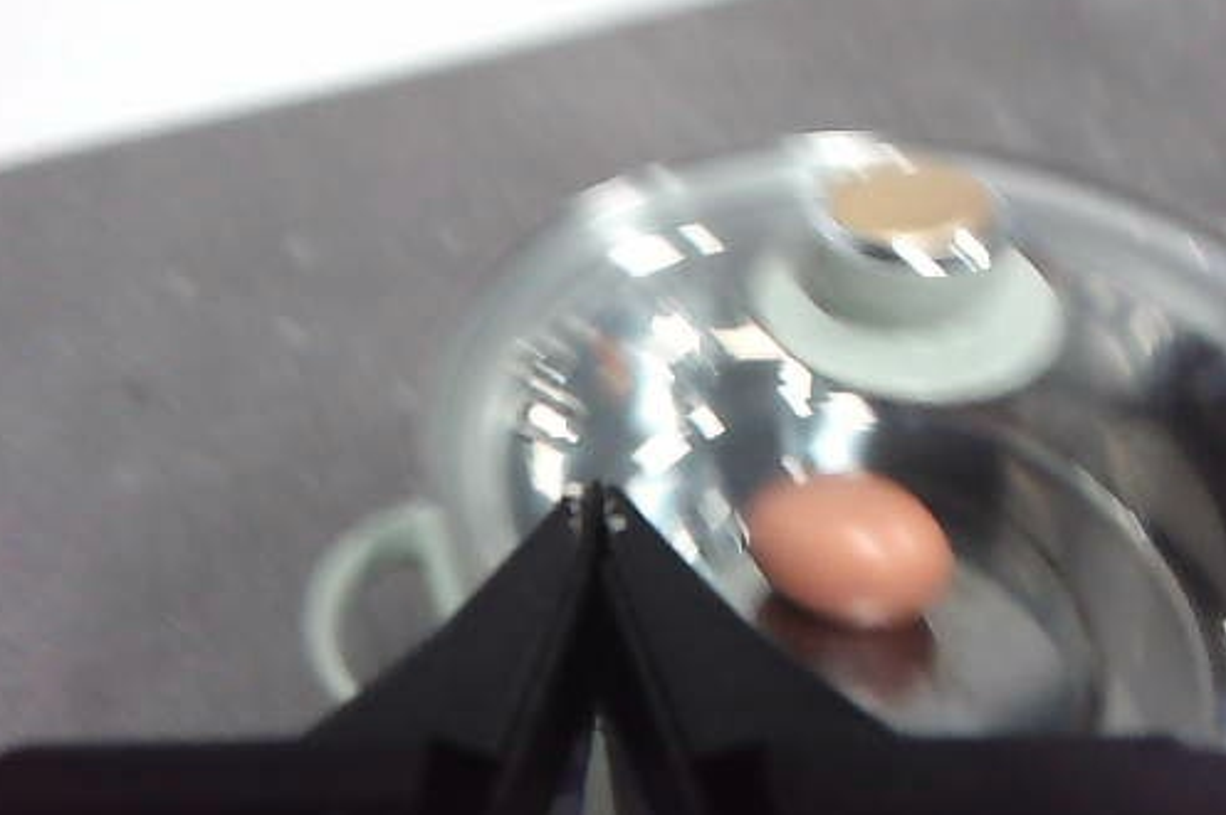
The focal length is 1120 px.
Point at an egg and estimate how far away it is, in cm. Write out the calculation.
Pixel: (849, 544)
Edge pixels: (750, 549), (950, 549)
Apparent size = 950 − 750 = 200 px
True size ≈ 6.1 cm
Depth = focal length × true size ÷ apparent size = 1120 × 6.1 ÷ 200 = 34.2 cm
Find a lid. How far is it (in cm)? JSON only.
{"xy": [1123, 408], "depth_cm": 34.5}
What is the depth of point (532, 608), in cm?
9.8
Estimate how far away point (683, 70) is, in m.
0.722
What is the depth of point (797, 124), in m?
0.662
